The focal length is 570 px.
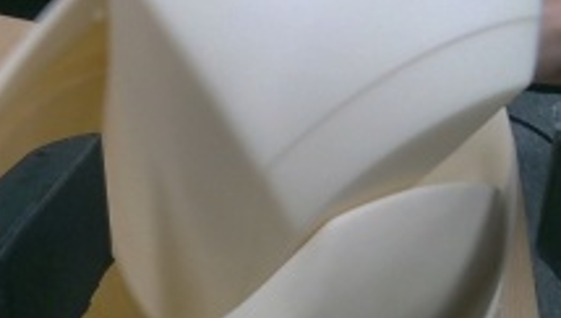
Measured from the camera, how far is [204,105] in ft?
0.298

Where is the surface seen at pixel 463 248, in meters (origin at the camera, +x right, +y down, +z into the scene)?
(0.030, 0.015, 0.094)

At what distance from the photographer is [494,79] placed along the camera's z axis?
8.1 cm

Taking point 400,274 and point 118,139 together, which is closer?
point 400,274

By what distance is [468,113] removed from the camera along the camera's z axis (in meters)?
0.082

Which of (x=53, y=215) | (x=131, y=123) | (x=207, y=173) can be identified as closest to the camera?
(x=53, y=215)

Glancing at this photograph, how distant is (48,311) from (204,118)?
0.122 feet

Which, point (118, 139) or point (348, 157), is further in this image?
point (118, 139)

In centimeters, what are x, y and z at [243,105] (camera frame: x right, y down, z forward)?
(-0.5, -0.8, 8.5)

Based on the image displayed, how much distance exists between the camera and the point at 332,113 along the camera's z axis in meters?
0.081

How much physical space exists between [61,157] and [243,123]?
0.028 metres

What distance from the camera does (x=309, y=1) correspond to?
84mm

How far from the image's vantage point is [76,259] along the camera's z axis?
0.084 m

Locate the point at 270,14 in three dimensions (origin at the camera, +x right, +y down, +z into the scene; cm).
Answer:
(-0.2, -2.2, 8.5)

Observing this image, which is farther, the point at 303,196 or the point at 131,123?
the point at 131,123

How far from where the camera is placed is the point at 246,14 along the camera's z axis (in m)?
0.086

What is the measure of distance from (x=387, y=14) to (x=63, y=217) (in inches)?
2.14

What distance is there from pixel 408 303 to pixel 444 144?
0.026 meters

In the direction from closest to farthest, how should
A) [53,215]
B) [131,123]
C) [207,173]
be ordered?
[53,215] < [207,173] < [131,123]

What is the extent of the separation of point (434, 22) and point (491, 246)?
1.64 inches

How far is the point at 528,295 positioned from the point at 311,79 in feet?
0.834

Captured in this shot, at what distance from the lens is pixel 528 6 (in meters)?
0.084

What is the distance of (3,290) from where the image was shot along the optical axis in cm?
6.4
